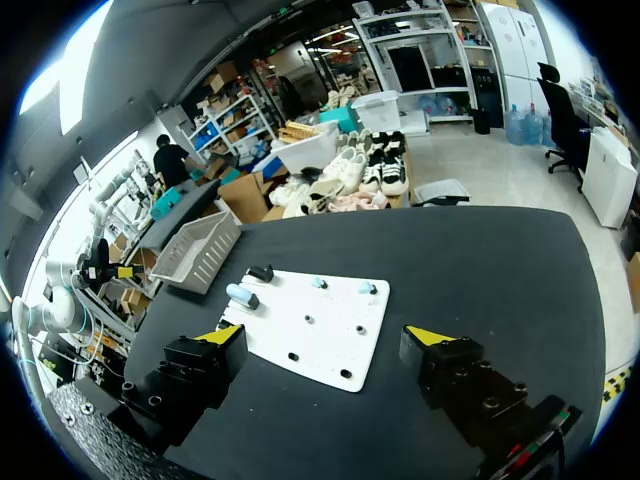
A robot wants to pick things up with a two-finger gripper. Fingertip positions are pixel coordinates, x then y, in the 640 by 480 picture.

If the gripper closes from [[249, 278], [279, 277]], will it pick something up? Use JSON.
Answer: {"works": true}

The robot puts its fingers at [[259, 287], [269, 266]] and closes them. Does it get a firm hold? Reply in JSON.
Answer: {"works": true}

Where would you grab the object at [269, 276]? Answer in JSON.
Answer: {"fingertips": [[249, 276], [279, 277]]}

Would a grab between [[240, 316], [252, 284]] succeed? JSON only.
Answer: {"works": true}

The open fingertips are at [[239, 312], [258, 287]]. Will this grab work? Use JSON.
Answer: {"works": true}

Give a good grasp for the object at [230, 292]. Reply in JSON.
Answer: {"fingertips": [[240, 310], [251, 289]]}

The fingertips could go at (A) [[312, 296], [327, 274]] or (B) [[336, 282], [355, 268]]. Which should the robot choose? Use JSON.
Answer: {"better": "A", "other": "misses"}

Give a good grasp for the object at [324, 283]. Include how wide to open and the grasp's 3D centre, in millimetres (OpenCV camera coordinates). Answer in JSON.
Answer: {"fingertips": [[315, 294], [327, 276]], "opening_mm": 36, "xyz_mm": [-5, 54, 328]}

